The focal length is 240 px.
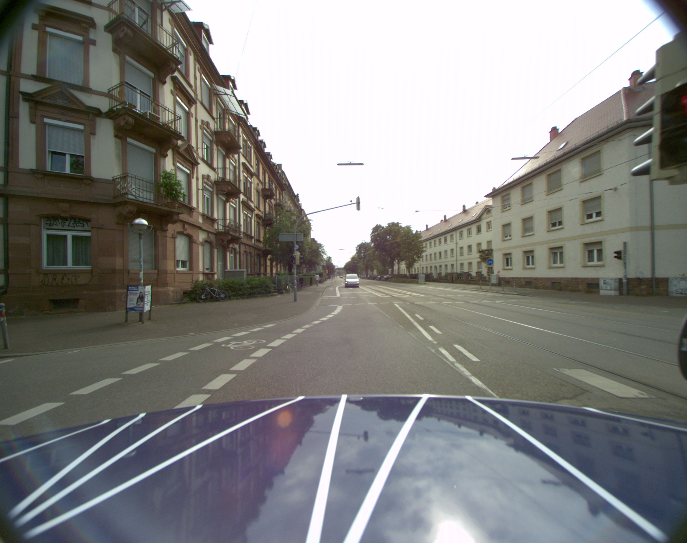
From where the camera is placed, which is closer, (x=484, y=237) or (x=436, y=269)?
(x=484, y=237)

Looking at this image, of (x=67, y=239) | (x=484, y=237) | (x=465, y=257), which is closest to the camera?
(x=67, y=239)

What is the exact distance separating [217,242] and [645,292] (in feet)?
89.1

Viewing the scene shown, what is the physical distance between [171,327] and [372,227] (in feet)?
167

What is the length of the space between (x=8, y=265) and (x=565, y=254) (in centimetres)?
3065

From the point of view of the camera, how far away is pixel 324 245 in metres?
27.8

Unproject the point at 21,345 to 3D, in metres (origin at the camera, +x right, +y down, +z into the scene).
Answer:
(-8.02, 1.77, 5.98)

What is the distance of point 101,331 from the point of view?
748cm

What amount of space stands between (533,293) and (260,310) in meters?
19.7

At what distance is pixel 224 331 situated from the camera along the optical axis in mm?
7785

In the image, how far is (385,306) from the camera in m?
12.0

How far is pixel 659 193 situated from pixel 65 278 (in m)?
15.4

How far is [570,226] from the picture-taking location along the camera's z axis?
17899 millimetres

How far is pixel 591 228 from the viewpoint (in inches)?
649

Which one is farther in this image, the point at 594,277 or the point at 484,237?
the point at 484,237

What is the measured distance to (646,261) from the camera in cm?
1417

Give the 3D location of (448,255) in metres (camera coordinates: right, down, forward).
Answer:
(21.46, -3.76, 50.10)

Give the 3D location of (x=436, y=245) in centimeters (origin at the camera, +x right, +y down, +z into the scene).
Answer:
(2115, -668, 5575)

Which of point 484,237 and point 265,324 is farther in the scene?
point 484,237

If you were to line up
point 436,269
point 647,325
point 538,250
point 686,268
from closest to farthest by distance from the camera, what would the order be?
point 647,325
point 686,268
point 538,250
point 436,269

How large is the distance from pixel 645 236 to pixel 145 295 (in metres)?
25.4

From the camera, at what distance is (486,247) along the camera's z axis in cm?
3747

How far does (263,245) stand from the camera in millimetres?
28700
